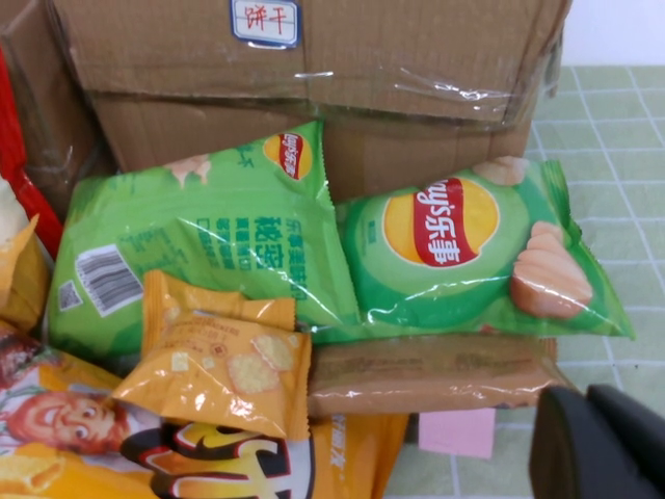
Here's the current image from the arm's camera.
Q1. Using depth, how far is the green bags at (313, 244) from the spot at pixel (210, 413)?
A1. 10.8 centimetres

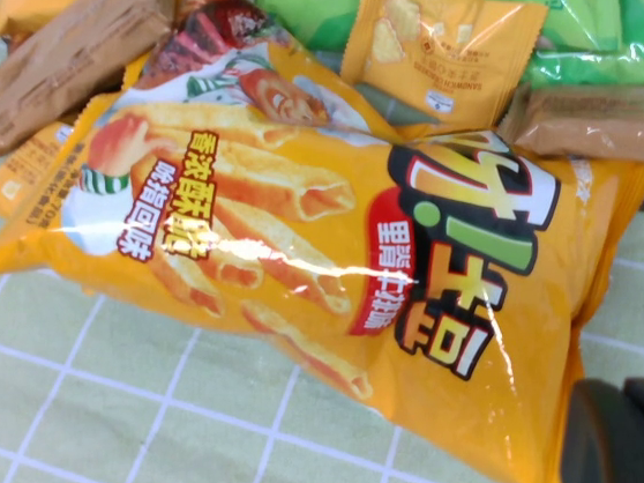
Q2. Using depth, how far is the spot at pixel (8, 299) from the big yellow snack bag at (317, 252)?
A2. 18.2 centimetres

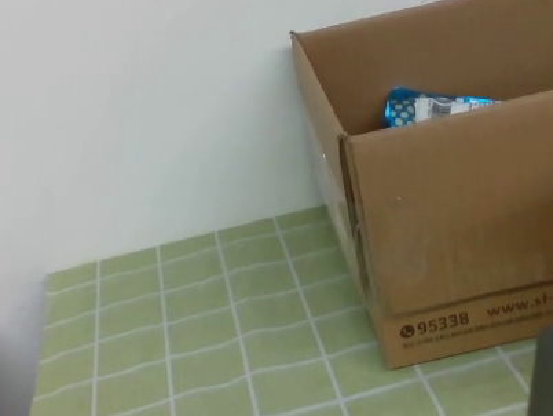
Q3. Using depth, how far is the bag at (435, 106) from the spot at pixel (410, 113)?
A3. 1.8 centimetres

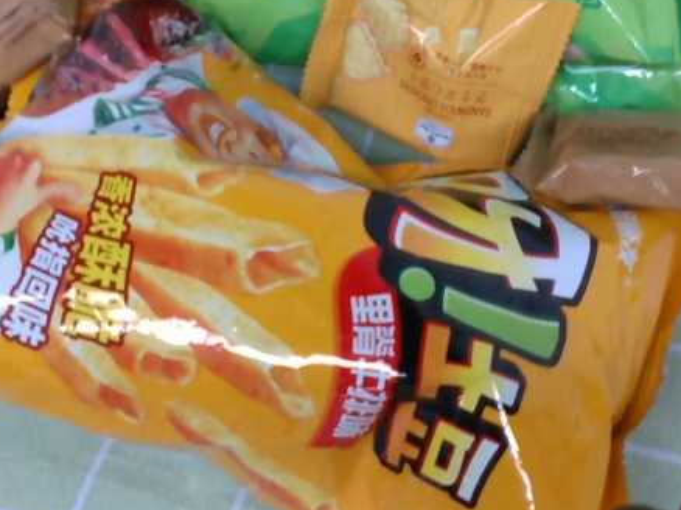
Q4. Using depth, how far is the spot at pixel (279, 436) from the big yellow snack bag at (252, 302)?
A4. 3.7 centimetres

